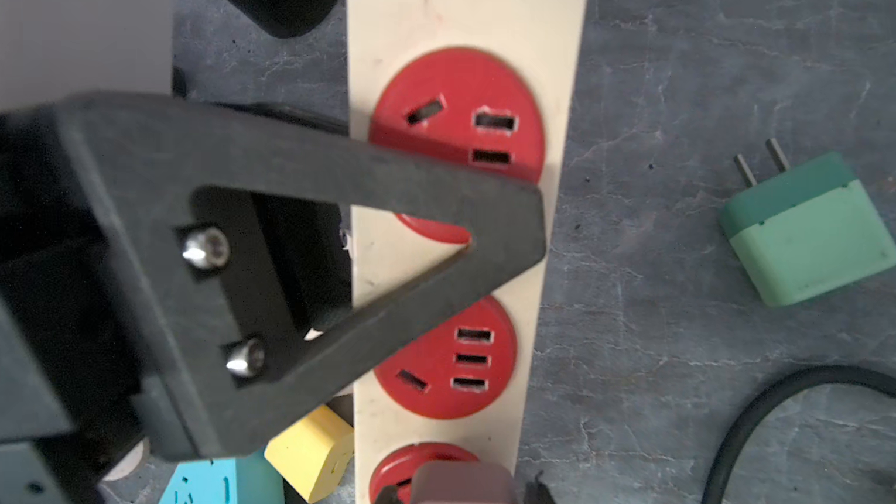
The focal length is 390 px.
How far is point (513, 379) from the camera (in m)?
0.094
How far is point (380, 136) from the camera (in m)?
0.079
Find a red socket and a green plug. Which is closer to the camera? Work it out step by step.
Red socket: pixel (456, 110), depth ≈ 7.8 cm
Green plug: pixel (811, 240), depth ≈ 15.0 cm
Compare the depths: 7.8 < 15.0
Closer to the camera: red socket
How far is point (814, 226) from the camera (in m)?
0.150
